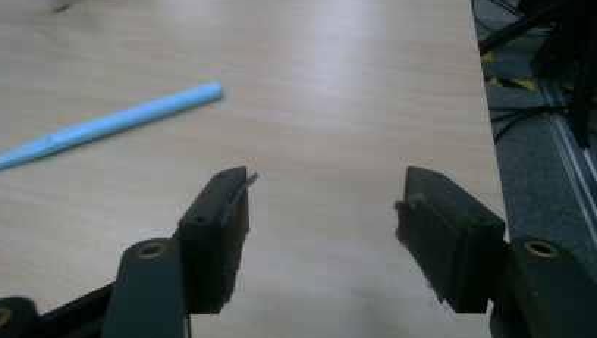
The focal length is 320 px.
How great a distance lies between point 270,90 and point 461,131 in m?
0.120

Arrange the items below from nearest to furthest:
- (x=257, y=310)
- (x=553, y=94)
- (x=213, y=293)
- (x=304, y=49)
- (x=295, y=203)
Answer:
(x=213, y=293) → (x=257, y=310) → (x=295, y=203) → (x=304, y=49) → (x=553, y=94)

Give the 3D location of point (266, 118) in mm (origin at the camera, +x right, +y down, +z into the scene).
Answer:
(-20, -31, 197)

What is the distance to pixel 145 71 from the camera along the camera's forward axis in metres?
0.235

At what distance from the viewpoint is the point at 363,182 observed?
0.166m

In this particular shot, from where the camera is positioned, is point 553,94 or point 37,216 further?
point 553,94

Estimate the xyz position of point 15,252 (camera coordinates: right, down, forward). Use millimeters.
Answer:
(-137, 40, 153)

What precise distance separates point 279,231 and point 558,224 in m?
1.048

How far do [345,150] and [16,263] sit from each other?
0.563 feet

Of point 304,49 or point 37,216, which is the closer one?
point 37,216

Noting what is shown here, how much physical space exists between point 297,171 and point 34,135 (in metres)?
0.171

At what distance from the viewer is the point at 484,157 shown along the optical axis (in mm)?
170

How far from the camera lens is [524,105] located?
3.796 ft

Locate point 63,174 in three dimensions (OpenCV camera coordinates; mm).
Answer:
(-135, 3, 181)

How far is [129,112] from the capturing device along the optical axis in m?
0.197

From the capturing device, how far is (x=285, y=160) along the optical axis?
177 mm

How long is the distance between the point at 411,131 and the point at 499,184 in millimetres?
52

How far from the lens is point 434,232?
7.9 cm

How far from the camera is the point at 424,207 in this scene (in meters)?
0.084

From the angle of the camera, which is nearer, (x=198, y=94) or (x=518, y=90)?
(x=198, y=94)

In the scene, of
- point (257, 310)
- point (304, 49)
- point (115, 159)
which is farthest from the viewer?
point (304, 49)

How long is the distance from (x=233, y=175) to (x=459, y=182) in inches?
4.82

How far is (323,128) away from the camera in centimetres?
18.9
